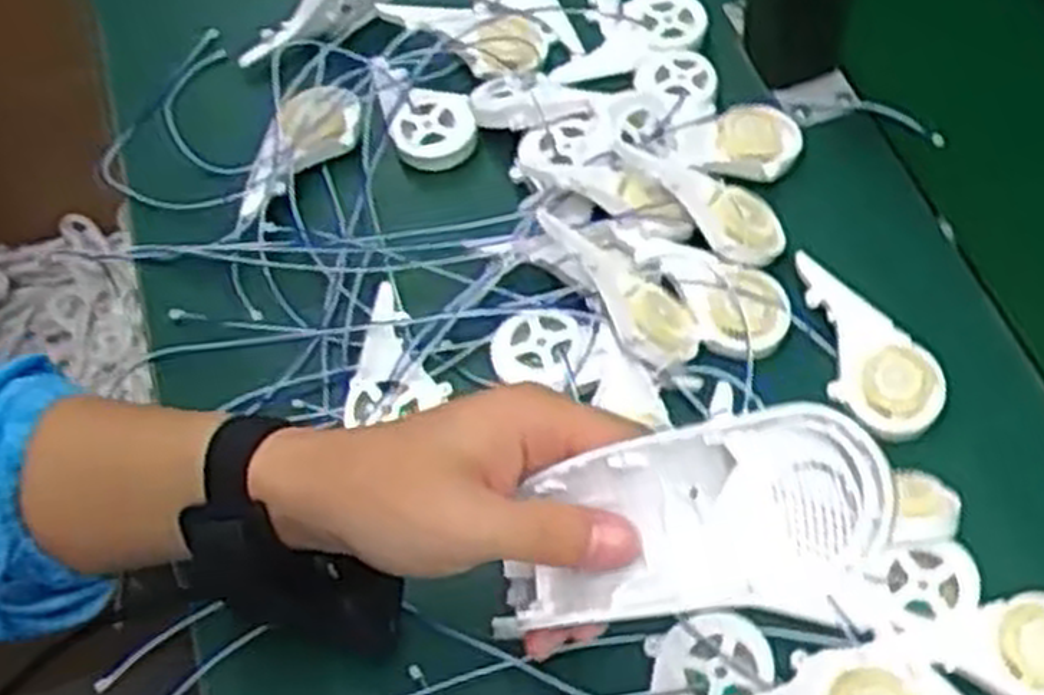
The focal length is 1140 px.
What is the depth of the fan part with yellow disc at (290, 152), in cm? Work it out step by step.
Edges: (241, 198), (361, 111)
Actual span ≈ 7.7 cm
Span in the image = √((361 − 241)² + (198 − 111)²) = 148 px
Depth = focal length × actual span / span in the image = 1140 × 7.7 / 148 = 59.3 cm
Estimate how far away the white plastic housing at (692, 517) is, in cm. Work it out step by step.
Edges: (523, 492), (893, 482)
Actual span ≈ 11.5 cm
Span in the image = √((893 − 523)² + (492 − 482)²) = 370 px
Depth = focal length × actual span / span in the image = 1140 × 11.5 / 370 = 35.4 cm
